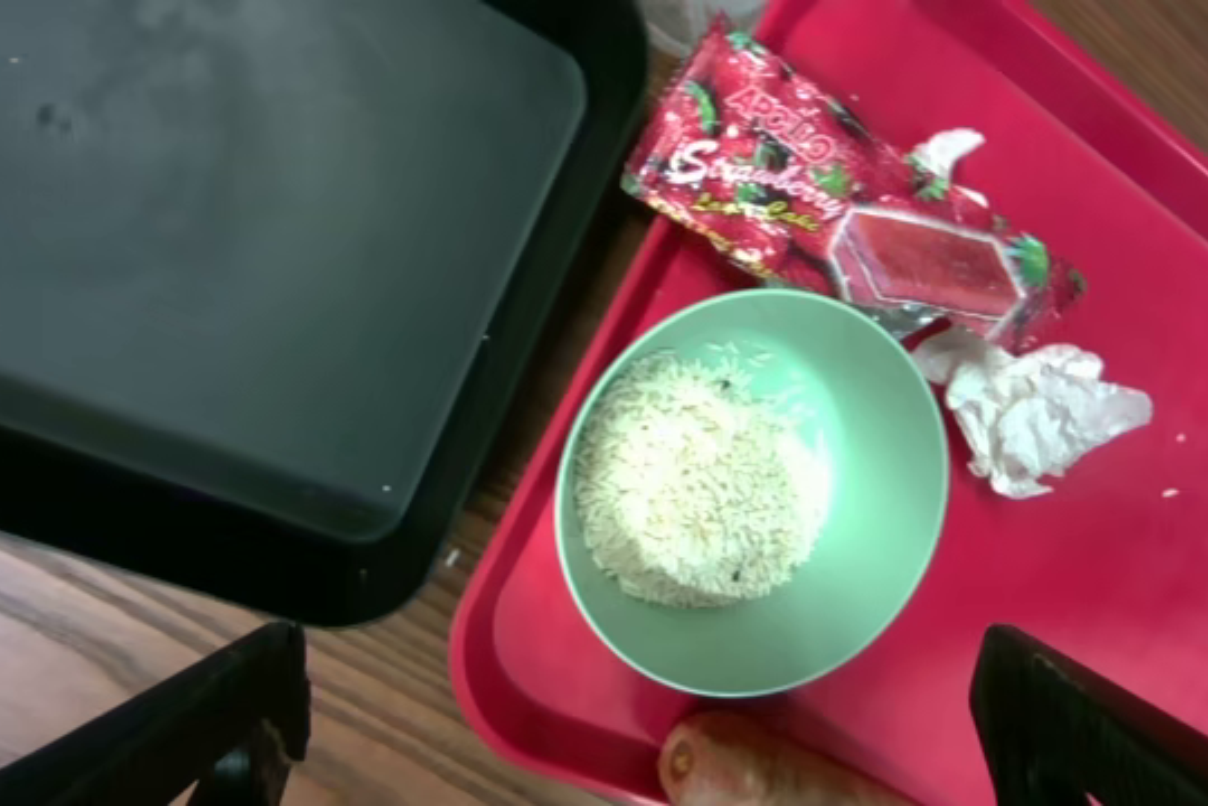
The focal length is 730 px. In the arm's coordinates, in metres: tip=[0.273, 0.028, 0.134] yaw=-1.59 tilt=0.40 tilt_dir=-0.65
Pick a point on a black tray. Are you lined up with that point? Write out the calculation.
Black tray: pixel (238, 310)
Where the gripper would land: (540, 462)
Offset right in the picture ≈ -0.084 m
Offset up in the picture ≈ 0.044 m
Picture right, in the arm's axes = (cos(yaw), sin(yaw)) = (cos(-1.59), sin(-1.59)) = (-0.019, -1.000)
Picture up, in the arm's axes = (-sin(yaw), cos(yaw)) = (1.000, -0.019)
Move = offset right · picture right + offset up · picture up = -0.084 · (-0.019, -1.000) + 0.044 · (1.000, -0.019) = (0.046, 0.083) m
Goal = tip + move = (0.273, 0.028) + (0.046, 0.083) = (0.319, 0.111) m
Distance to move = √(0.046² + 0.083²) = 0.095 m
Lined up (within 0.02 m)? 0.095 ≥ 0.02, so no
